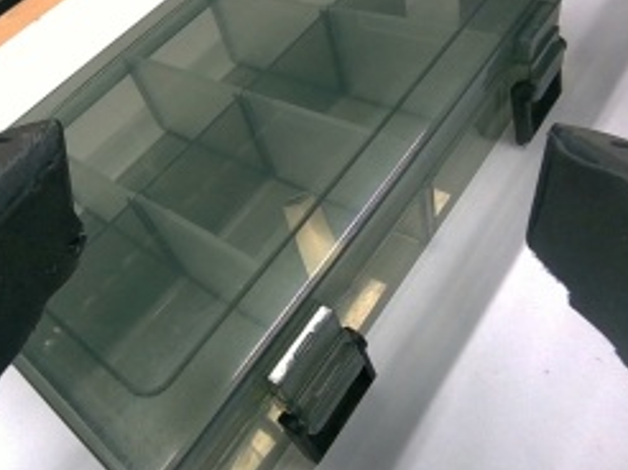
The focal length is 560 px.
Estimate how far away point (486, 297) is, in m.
0.154
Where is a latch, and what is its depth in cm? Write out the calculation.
Position in the image: (325, 371)
Opposite edges: (285, 430), (358, 332)
Apparent size = √((358 - 285)² + (430 - 332)²) = 122 px
Physical size ≈ 2.7 cm
Depth = focal length · physical size / apparent size = 560 · 2.7 / 122 = 12.4 cm
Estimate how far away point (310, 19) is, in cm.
20.3
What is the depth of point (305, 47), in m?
0.195
